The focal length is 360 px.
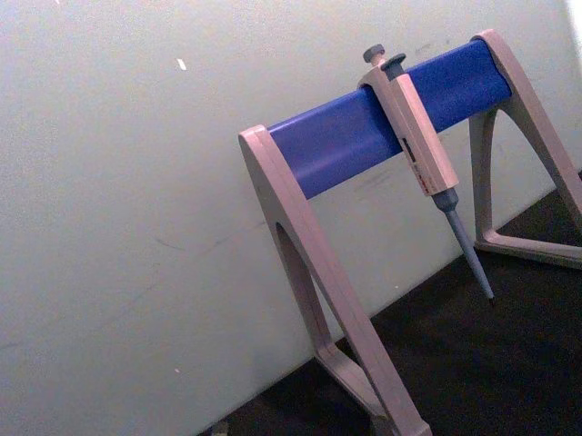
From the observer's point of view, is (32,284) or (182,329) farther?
(182,329)

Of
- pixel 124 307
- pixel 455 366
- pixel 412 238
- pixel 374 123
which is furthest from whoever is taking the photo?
pixel 412 238

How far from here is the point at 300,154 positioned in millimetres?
201

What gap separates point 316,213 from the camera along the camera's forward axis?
41.0 centimetres

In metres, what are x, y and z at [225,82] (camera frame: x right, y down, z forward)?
(-0.065, -0.127, 0.349)

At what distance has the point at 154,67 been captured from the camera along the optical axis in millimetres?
325

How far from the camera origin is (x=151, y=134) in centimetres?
34.0

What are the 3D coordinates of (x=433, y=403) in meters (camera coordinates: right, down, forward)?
(0.097, 0.132, 0.244)

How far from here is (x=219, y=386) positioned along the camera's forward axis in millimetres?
423

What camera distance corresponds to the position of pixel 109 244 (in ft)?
1.15

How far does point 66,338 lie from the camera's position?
1.180 feet

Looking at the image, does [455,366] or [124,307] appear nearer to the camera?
[455,366]

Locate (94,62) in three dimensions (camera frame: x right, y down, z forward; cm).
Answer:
(-17.3, -13.1, 30.9)

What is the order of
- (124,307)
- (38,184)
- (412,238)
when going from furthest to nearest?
(412,238)
(124,307)
(38,184)

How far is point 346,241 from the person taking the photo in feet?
1.41

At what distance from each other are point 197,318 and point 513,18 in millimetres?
516

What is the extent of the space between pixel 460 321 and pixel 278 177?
0.722 feet

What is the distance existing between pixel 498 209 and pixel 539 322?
24.9 centimetres

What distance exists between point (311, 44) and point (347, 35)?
4.2 cm

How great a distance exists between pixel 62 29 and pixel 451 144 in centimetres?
42.6

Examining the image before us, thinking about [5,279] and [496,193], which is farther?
[496,193]

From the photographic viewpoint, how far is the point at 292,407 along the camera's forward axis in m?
0.33

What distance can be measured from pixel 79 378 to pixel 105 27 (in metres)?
0.35
